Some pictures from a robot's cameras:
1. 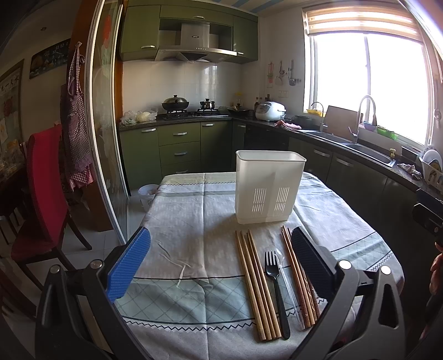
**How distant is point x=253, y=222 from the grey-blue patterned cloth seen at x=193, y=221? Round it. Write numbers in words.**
Fourteen centimetres.

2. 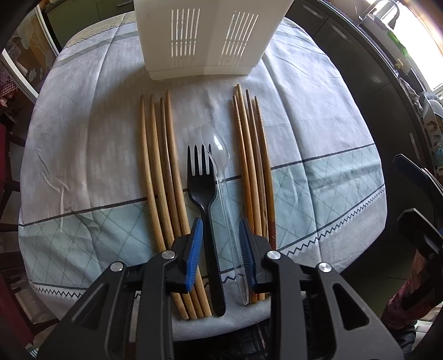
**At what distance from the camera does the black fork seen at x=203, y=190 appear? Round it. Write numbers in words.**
Fifteen centimetres.

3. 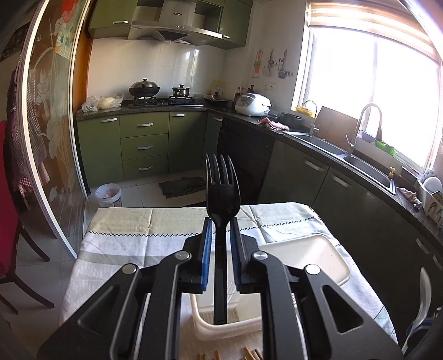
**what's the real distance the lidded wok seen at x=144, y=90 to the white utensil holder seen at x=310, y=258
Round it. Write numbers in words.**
One hundred seventy-one centimetres.

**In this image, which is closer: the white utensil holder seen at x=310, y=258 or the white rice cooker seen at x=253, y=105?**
The white utensil holder.

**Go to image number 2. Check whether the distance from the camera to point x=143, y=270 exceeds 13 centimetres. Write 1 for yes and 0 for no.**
0

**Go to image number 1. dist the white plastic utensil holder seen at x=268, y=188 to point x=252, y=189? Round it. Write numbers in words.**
Three centimetres.

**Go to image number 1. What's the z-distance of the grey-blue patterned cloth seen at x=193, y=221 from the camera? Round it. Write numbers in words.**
Thirty-nine centimetres.

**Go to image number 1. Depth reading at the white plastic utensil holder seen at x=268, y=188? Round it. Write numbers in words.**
Thirty-four centimetres.

